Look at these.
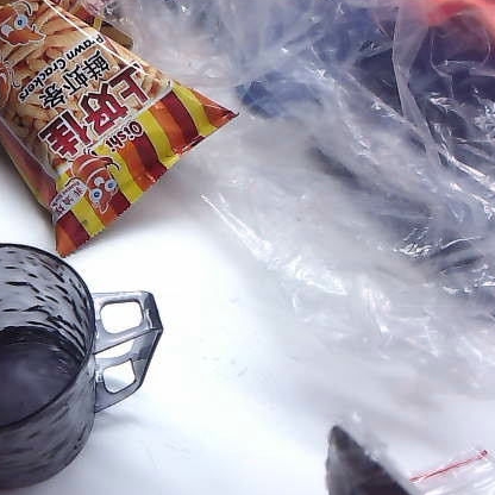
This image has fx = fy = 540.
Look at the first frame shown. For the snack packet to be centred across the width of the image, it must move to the right.
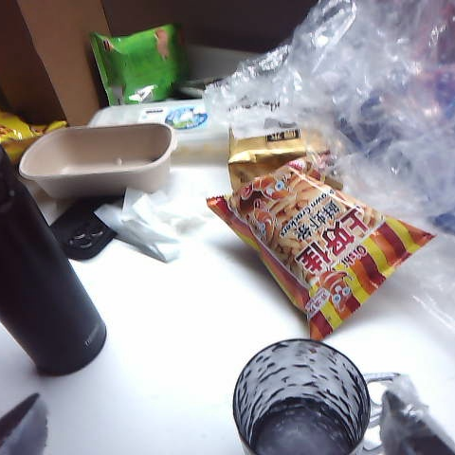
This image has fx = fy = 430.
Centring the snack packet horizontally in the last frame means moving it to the left.
